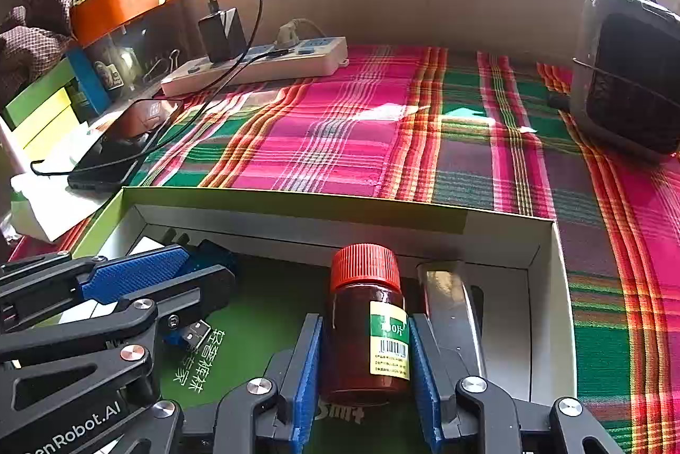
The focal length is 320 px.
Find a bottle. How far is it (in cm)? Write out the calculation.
Location: (365, 322)
Endpoints: (324, 324), (407, 324)
Span in the image = 407 - 324 = 83 px
Actual span ≈ 2.8 cm
Distance = focal length × actual span / span in the image = 320 × 2.8 / 83 = 10.8 cm
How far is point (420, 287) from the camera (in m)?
0.14
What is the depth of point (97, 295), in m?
0.10
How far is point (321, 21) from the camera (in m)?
0.40
